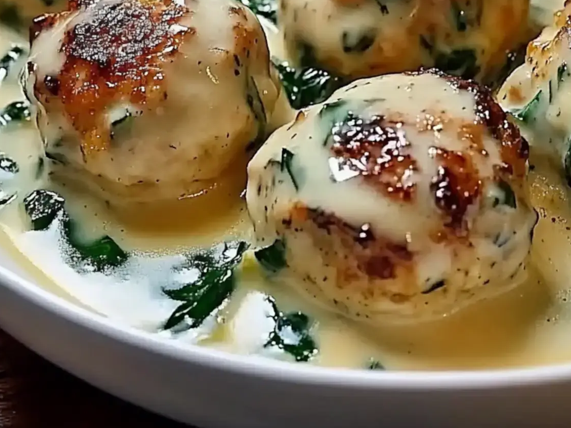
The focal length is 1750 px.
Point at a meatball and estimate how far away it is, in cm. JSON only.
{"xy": [394, 197], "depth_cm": 26.3}
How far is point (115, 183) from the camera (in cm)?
28.4
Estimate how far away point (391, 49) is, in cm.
29.7
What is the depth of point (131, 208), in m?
0.288
